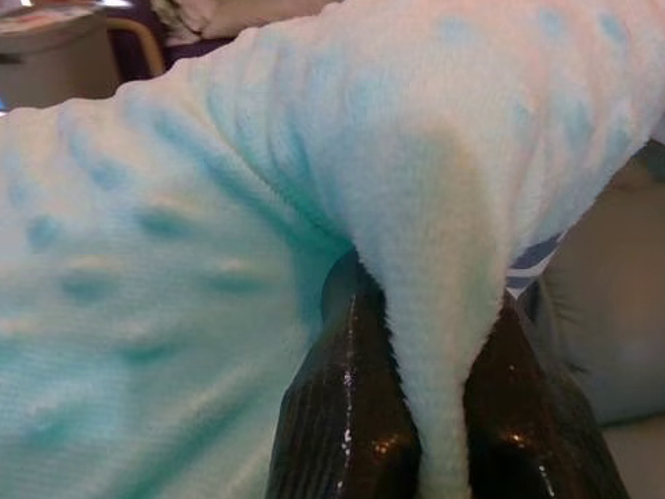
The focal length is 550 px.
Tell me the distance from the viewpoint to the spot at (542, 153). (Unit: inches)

roughly 3in

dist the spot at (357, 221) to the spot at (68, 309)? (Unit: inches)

roughly 2in

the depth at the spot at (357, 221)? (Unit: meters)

roughly 0.07m

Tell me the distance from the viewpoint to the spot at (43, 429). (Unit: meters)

roughly 0.09m

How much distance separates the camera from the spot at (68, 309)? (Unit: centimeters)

roughly 10cm

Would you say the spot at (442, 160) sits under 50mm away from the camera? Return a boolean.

false

